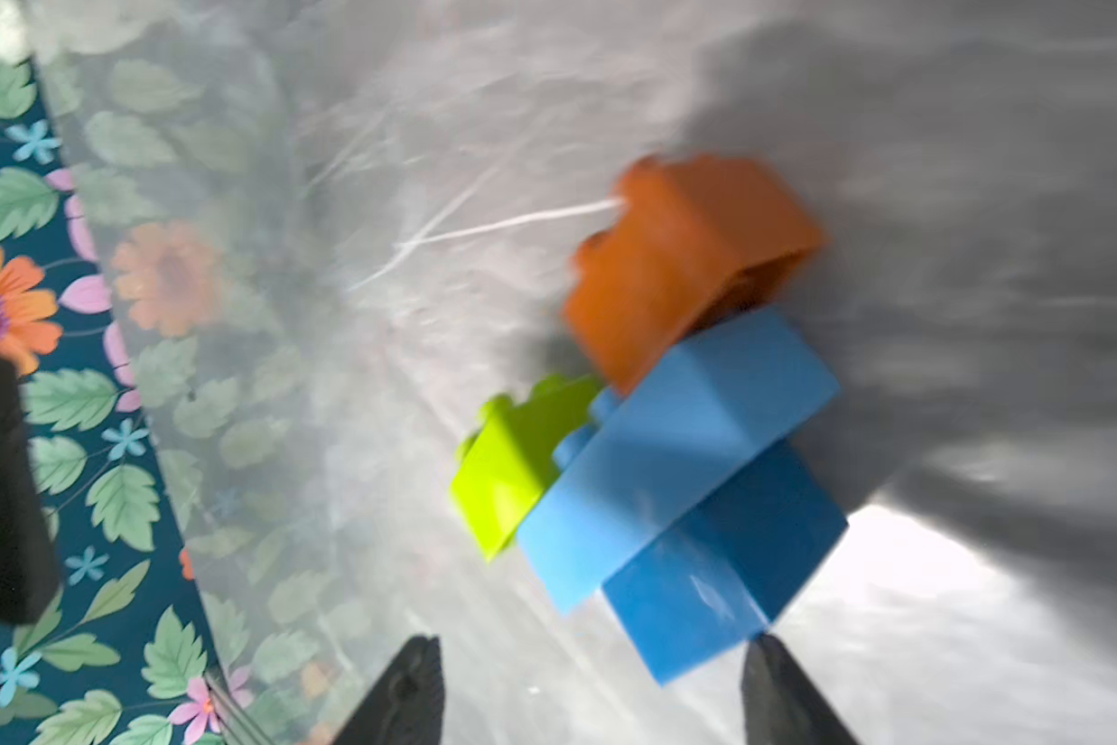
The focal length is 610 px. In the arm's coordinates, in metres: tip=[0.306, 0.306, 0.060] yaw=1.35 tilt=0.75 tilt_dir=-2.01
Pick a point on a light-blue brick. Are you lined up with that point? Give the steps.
Light-blue brick: at (683, 442)
Spot straight below the gripper: (646, 604)
Offset right in the picture ≈ 0.007 m
Offset up in the picture ≈ 0.033 m
Picture right, in the arm's axes = (cos(yaw), sin(yaw)) = (cos(1.35), sin(1.35)) = (0.219, 0.976)
Picture up, in the arm's axes = (-sin(yaw), cos(yaw)) = (-0.976, 0.219)
Move = offset right × picture right + offset up × picture up = 0.007 × (0.219, 0.976) + 0.033 × (-0.976, 0.219) = (-0.031, 0.014) m
New position = tip + move = (0.306, 0.306) + (-0.031, 0.014) = (0.275, 0.320) m
Distance to move = √((-0.031)² + 0.014²) = 0.034 m
Lined up (within 0.02 m)? 0.034 ≥ 0.02, so no
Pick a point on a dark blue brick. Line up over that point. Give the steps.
Dark blue brick: at (730, 565)
Spot straight below the gripper: (646, 604)
Offset right in the picture ≈ 0.016 m
Offset up in the picture ≈ 0.016 m
Picture right, in the arm's axes = (cos(yaw), sin(yaw)) = (cos(1.35), sin(1.35)) = (0.219, 0.976)
Picture up, in the arm's axes = (-sin(yaw), cos(yaw)) = (-0.976, 0.219)
Move = offset right × picture right + offset up × picture up = 0.016 × (0.219, 0.976) + 0.016 × (-0.976, 0.219) = (-0.012, 0.019) m
New position = tip + move = (0.306, 0.306) + (-0.012, 0.019) = (0.294, 0.325) m
Distance to move = √((-0.012)² + 0.019²) = 0.022 m
Lined up before moving (within 0.02 m)? 0.022 ≥ 0.02, so no
